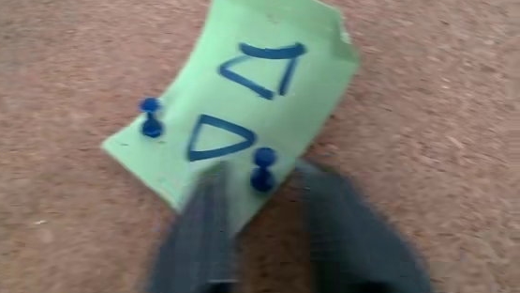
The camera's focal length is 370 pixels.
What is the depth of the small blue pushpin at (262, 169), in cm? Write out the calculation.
Physical size ≈ 1.3 cm
Endpoints: (262, 191), (264, 147)
Size in pixels = √((264 − 262)² + (191 − 147)²) = 44 px
Distance = focal length × physical size / size in pixels = 370 × 1.3 / 44 = 10.9 cm
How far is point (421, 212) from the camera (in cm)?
10.1
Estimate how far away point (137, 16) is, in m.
0.151
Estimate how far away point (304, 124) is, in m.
0.116
